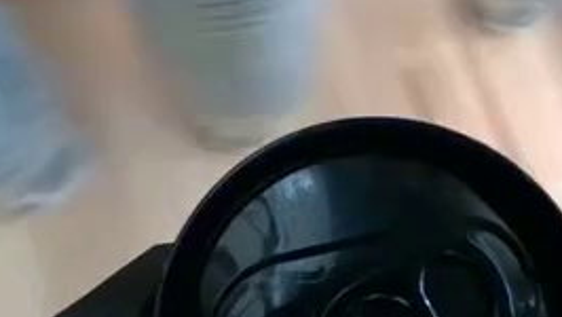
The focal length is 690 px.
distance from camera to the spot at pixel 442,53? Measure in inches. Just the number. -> 17.9
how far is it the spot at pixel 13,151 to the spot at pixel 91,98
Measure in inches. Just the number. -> 3.1
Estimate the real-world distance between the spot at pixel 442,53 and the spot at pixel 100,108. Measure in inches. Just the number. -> 10.0
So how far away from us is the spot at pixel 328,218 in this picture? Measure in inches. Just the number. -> 3.5
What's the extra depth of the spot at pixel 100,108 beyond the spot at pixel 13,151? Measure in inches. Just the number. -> 2.9
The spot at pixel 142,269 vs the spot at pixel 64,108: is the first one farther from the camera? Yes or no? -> No.
